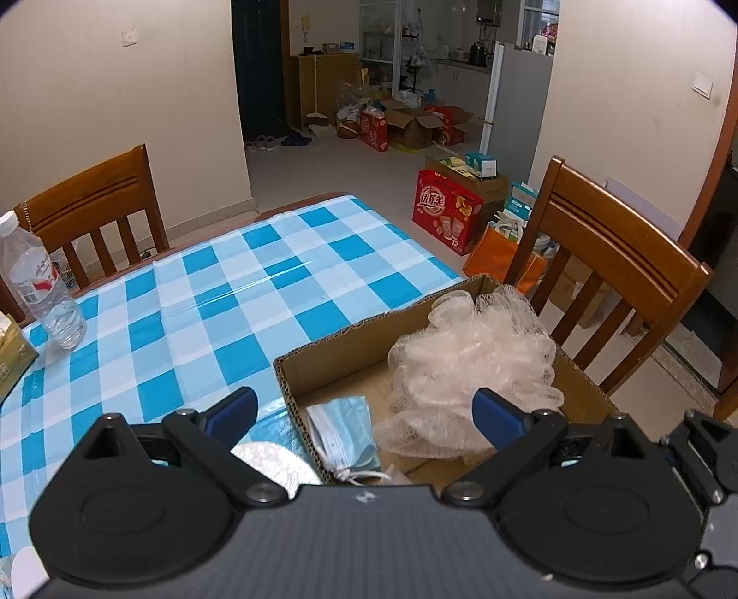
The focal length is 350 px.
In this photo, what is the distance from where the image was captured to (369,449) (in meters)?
0.265

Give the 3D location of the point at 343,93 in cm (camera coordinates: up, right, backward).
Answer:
(233.7, -23.3, -317.8)

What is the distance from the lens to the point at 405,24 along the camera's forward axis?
10.084ft

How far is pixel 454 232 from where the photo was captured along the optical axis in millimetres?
1786

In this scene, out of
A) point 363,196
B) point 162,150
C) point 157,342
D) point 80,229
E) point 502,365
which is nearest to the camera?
point 502,365

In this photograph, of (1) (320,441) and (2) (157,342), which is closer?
(1) (320,441)

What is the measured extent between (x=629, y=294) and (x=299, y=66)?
3.698 meters

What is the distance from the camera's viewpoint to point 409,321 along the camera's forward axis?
35.1 cm

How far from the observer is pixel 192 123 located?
5.077 feet

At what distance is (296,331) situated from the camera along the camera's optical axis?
16.47 inches

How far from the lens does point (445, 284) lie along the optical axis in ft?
1.584

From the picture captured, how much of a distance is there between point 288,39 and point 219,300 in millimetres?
3790

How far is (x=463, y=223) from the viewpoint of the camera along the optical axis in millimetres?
1703

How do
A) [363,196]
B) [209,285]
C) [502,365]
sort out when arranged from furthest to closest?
[363,196]
[209,285]
[502,365]

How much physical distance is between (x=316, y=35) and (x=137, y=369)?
404.3 centimetres

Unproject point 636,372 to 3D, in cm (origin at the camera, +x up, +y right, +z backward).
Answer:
(-30.5, 132.0, -126.7)

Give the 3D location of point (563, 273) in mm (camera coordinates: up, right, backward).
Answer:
(177, 966, -1471)

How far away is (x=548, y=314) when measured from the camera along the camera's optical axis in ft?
5.025

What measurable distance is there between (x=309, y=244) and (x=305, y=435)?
0.362m

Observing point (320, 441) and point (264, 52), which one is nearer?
point (320, 441)

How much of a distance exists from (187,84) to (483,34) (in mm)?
4146

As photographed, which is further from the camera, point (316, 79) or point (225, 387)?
point (316, 79)

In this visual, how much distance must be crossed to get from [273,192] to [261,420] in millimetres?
2235
